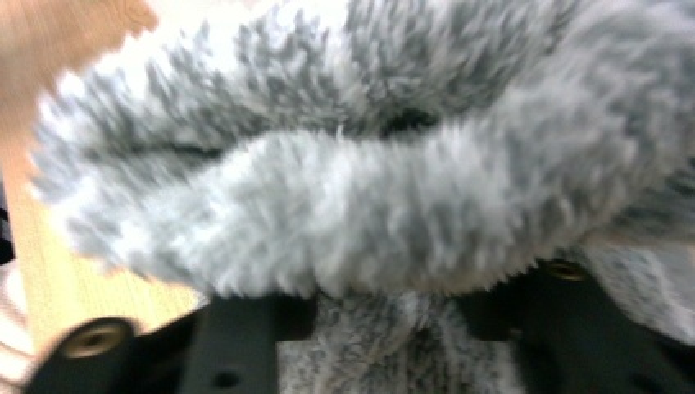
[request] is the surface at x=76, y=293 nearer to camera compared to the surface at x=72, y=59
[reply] Yep.
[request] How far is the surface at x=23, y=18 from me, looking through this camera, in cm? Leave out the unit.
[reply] 28.8
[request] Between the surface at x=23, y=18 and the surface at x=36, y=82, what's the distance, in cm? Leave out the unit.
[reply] 9.8
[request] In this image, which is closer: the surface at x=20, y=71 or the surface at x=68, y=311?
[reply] surface at x=68, y=311
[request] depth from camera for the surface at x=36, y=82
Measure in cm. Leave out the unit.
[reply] 23.9
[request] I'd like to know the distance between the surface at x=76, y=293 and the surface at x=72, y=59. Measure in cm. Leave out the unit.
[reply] 17.0
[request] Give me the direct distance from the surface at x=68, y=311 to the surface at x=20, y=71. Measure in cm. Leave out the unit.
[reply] 19.4
